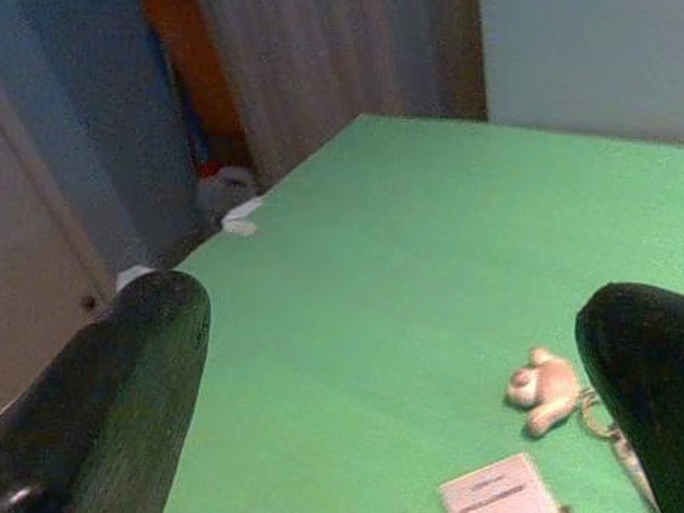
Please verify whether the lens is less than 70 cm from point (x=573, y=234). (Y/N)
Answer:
Y
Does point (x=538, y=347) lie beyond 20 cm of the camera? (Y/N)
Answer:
Y
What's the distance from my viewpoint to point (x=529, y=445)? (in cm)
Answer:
~35 cm
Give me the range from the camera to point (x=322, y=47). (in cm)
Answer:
~88 cm
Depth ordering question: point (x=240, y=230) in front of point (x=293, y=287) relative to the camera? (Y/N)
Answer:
N
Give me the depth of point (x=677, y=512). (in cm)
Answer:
~8 cm
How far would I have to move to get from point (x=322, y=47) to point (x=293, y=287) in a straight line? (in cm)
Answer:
~49 cm
